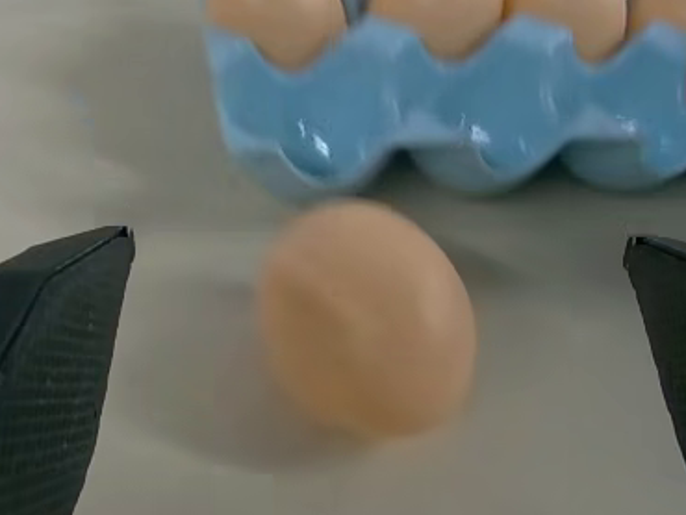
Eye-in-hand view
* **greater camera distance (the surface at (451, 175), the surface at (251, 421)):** surface at (451, 175)
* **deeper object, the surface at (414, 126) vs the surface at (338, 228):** surface at (414, 126)
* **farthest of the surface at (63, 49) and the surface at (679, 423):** surface at (63, 49)
